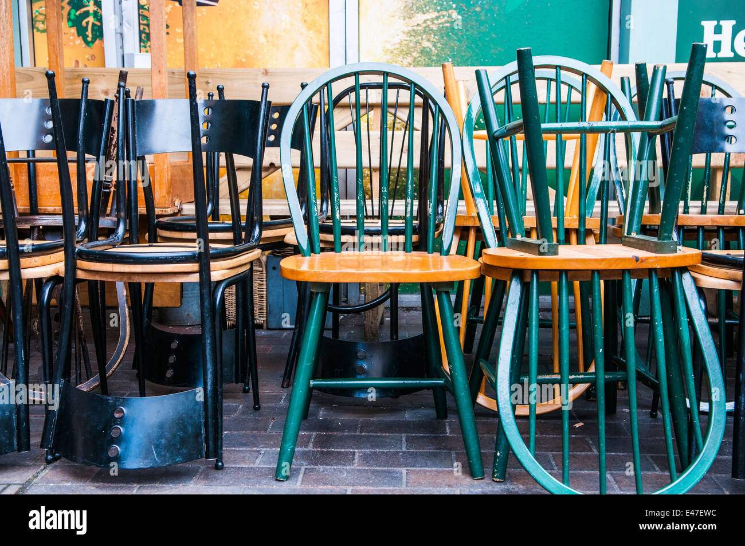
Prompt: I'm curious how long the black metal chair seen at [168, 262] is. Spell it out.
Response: eighty-nine centimetres

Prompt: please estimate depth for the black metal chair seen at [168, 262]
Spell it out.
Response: two hundred twenty-one centimetres

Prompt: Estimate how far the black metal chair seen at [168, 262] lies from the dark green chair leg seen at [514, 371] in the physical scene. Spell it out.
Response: eighty centimetres

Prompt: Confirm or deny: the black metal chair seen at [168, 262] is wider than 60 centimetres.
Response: no

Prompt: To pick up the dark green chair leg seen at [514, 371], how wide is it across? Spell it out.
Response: five centimetres

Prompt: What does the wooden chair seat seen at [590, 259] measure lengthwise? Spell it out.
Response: forty-three centimetres

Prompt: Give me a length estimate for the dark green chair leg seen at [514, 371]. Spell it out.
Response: forty-one centimetres

